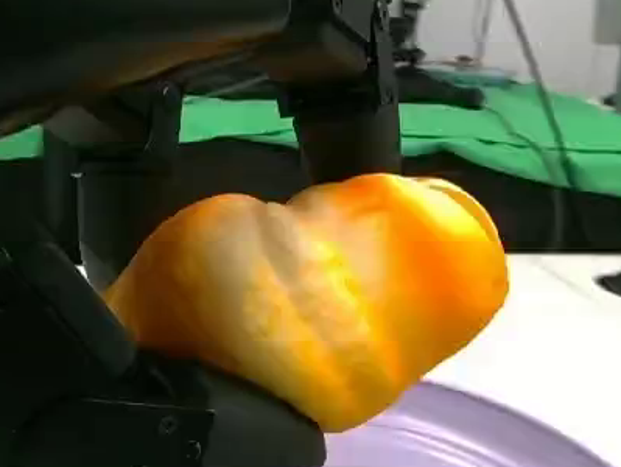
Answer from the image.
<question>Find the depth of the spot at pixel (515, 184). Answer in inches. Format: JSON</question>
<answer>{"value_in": 21.8}</answer>
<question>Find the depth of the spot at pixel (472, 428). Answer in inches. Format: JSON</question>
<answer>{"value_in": 10.7}</answer>
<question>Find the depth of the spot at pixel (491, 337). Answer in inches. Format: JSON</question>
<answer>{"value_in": 15.5}</answer>
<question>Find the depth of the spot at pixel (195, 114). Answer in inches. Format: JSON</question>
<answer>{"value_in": 22.1}</answer>
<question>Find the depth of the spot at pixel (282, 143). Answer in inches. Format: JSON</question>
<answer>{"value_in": 19.8}</answer>
